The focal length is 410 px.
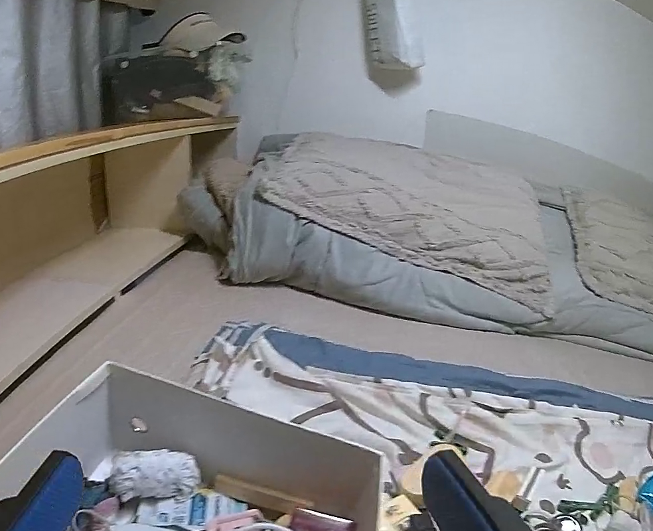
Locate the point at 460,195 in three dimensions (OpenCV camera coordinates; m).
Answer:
(0.328, -0.176, 0.946)

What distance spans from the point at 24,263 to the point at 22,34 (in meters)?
0.528

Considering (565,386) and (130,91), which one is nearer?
(565,386)

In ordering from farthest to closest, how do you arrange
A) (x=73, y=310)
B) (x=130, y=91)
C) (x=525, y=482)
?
(x=130, y=91), (x=73, y=310), (x=525, y=482)

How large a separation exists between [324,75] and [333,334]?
2.660 feet

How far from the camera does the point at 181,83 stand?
0.959m

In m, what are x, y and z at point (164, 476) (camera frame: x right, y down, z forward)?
(-0.135, 0.178, 0.293)

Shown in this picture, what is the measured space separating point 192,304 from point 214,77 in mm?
623

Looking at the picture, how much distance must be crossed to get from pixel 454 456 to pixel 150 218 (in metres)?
1.011

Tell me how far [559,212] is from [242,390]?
103.4cm

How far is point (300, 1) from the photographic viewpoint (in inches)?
41.16

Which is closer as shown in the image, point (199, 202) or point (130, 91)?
point (199, 202)

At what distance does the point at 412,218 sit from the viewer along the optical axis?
0.854 m

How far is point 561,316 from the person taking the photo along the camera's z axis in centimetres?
80.8

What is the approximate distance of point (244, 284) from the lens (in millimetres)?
817

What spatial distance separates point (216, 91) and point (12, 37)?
534 millimetres

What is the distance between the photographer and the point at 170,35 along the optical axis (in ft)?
3.053

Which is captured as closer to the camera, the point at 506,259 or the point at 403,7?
the point at 506,259

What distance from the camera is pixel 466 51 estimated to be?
1041 millimetres

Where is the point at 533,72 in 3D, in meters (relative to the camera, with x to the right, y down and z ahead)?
(0.648, -0.605, 1.026)

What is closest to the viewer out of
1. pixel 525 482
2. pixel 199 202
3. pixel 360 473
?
pixel 360 473

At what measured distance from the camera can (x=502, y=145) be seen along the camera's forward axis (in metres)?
1.114

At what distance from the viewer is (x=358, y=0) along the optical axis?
3.367 ft
